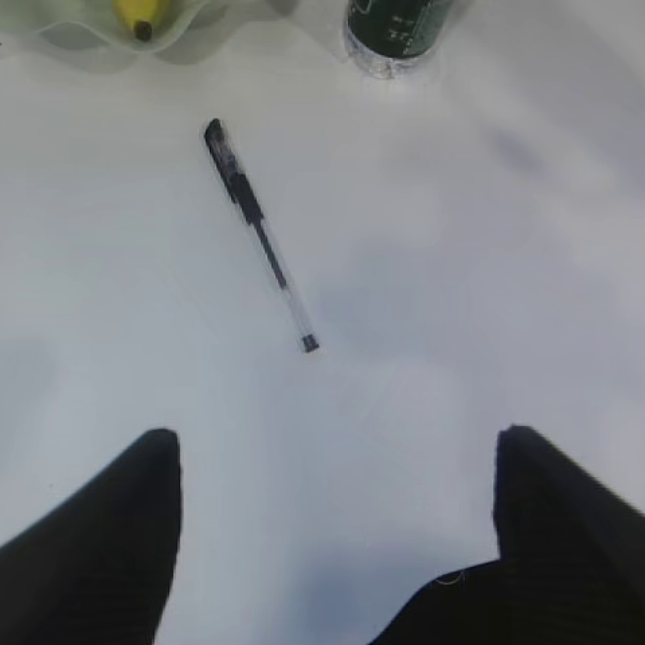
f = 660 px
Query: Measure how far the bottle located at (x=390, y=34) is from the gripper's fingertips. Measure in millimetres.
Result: My estimate: 321 mm.
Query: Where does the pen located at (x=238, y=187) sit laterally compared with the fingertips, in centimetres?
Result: That's 5.6 cm left.
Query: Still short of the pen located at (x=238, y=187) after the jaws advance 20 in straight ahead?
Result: No
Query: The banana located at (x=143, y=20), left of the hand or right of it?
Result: Left for the banana located at (x=143, y=20).
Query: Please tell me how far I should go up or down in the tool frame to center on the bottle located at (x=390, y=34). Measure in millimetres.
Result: It's 79 mm up in the gripper's frame.
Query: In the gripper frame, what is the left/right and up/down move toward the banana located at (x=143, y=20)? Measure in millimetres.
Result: Move 104 mm left and 85 mm up.
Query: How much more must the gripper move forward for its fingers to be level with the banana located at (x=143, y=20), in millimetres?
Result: 291 mm ahead.
